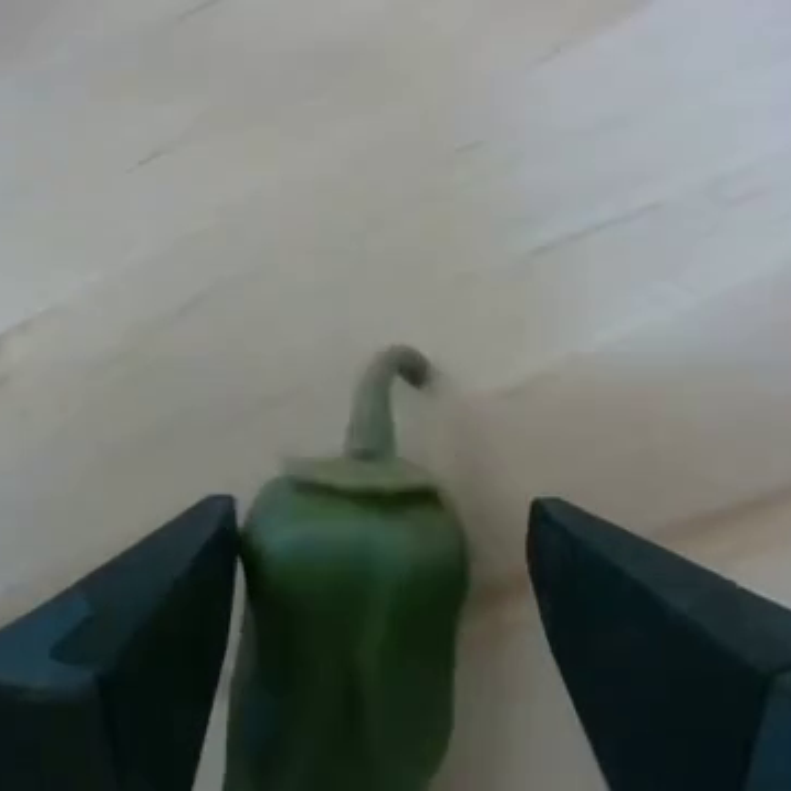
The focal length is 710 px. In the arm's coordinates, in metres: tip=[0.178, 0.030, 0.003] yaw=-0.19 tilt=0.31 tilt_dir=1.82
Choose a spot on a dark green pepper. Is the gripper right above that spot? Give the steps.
Dark green pepper: at (350, 605)
Going straight down, the gripper lands at: (386, 526)
Offset right in the picture ≈ -0.005 m
Offset up in the picture ≈ -0.009 m
Picture right, in the arm's axes = (cos(yaw), sin(yaw)) = (cos(-0.19), sin(-0.19)) = (0.982, -0.189)
Picture up, in the arm's axes = (-sin(yaw), cos(yaw)) = (0.189, 0.982)
Move = offset right × picture right + offset up × picture up = -0.005 × (0.982, -0.189) + (-0.009) × (0.189, 0.982) = (-0.007, -0.008) m
New position = tip + move = (0.178, 0.030) + (-0.007, -0.008) = (0.171, 0.022) m
Distance to move = √((-0.007)² + (-0.008)²) = 0.011 m
Lined up (within 0.02 m)? 0.011 < 0.02, so yes
